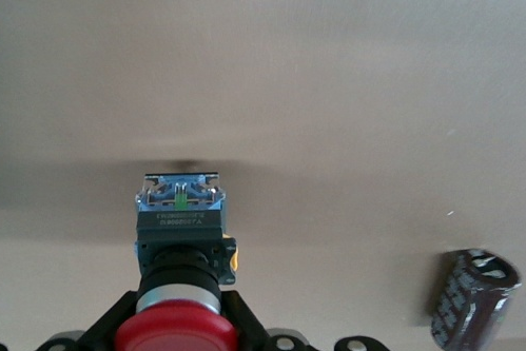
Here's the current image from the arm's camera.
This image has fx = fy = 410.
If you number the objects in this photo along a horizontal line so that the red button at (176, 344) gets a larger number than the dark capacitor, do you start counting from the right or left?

right

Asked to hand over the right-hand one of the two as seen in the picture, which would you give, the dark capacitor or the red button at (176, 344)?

the dark capacitor

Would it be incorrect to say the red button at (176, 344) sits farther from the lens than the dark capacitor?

yes

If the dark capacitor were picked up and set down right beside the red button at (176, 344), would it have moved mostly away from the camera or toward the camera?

toward the camera

